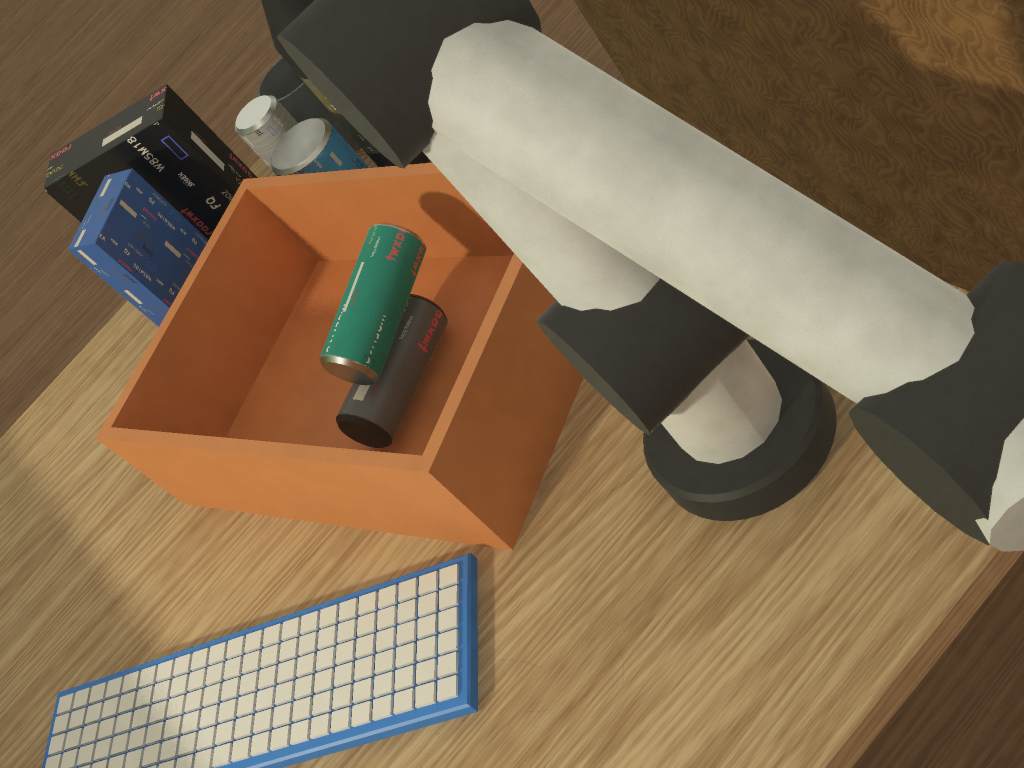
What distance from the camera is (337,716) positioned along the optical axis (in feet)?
3.388

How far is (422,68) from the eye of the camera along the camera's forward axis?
76.0 cm

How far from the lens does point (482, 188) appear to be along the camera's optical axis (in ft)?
2.673

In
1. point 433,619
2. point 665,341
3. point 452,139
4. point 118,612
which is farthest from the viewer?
point 118,612

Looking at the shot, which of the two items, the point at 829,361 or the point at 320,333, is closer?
the point at 829,361

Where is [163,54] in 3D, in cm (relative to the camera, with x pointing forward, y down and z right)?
(399.2, -96.1, -101.7)

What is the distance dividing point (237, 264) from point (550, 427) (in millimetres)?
411

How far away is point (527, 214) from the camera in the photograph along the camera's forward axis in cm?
81.8

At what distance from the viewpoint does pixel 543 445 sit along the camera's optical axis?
3.557 feet

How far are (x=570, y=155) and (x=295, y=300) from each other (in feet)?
2.271

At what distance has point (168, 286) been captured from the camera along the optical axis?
1371mm

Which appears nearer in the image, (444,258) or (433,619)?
(433,619)

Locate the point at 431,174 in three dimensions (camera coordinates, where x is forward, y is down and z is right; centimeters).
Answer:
(118.8, -18.2, -7.0)

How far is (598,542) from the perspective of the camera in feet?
3.343

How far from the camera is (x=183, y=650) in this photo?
1.169 metres

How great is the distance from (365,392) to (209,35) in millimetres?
3001

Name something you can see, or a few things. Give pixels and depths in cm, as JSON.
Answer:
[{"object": "can", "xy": [373, 304], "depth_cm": 114.7}]

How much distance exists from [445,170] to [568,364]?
318mm
